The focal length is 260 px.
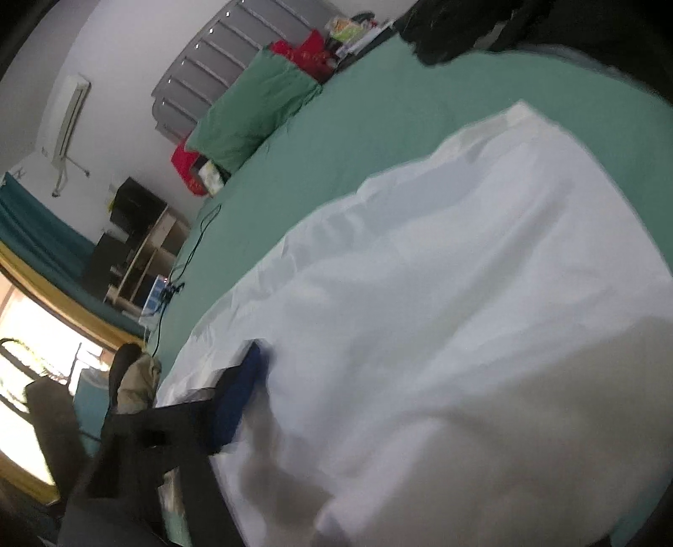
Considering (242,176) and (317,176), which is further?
(242,176)

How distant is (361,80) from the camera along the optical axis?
0.494 metres

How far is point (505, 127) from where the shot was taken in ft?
0.397

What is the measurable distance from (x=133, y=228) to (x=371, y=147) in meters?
2.114

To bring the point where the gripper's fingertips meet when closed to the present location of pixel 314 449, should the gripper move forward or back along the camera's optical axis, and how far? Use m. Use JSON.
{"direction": "back", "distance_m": 0.026}

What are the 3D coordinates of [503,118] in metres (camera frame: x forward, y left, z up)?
(0.124, -0.117, 0.110)

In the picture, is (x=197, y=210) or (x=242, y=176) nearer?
(x=242, y=176)

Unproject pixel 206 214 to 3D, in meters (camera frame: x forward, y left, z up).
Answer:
(1.019, 0.559, 0.281)

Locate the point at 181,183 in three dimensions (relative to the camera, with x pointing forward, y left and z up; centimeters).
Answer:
(166.5, 118.0, 73.8)

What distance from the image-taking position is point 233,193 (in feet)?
2.507

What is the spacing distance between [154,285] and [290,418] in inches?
32.90

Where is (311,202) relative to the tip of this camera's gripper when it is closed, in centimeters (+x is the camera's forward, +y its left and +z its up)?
(15.5, 2.7, 12.3)

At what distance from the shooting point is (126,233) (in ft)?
5.280

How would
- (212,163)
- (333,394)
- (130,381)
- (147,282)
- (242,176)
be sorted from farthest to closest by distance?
(147,282)
(212,163)
(242,176)
(130,381)
(333,394)

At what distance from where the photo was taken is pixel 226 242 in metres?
0.479

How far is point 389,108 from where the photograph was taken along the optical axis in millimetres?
280

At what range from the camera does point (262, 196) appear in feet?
1.508

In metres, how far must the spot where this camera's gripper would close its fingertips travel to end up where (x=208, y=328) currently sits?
0.207

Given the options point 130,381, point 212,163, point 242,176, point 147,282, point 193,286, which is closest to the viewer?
point 130,381

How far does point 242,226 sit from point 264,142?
30.46 inches

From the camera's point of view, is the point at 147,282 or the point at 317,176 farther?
the point at 147,282

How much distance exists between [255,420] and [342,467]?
0.241 feet

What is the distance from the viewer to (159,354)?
50.1 centimetres

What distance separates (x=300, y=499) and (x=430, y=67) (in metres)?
0.491

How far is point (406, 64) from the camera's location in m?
0.352

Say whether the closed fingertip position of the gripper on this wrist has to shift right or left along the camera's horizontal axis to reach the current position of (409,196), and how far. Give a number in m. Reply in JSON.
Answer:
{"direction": "right", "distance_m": 0.048}

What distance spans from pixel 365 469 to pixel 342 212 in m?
0.172
